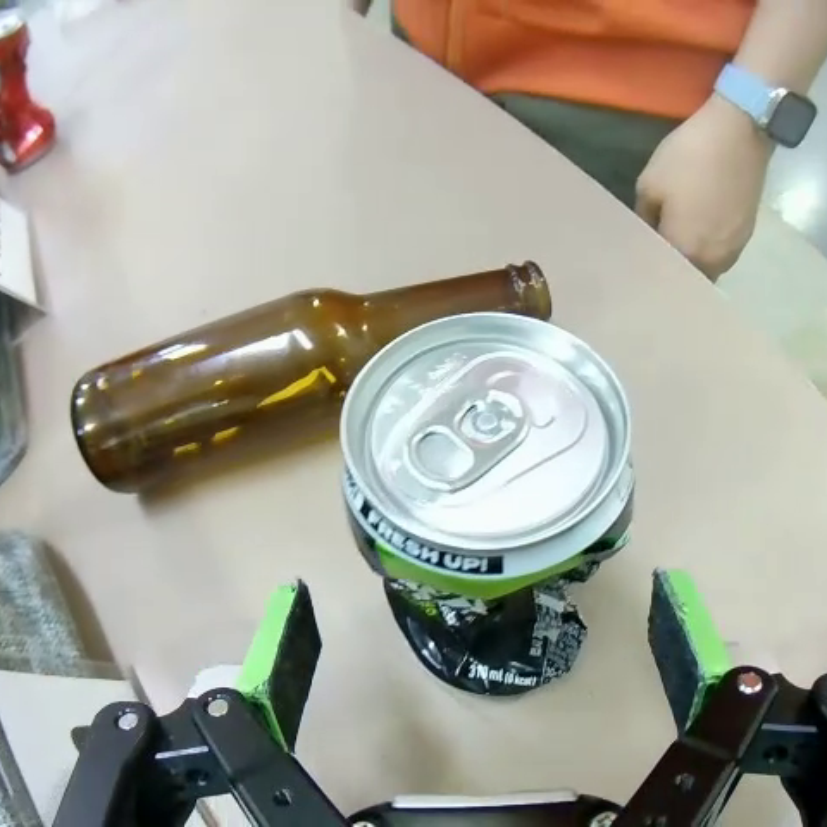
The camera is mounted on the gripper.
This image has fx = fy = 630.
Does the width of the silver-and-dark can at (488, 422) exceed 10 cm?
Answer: No
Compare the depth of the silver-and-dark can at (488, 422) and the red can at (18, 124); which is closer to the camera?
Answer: It looks like the silver-and-dark can is nearer.
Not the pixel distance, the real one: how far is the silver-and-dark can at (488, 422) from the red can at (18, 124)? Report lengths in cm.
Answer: Estimated: 48.1 cm.
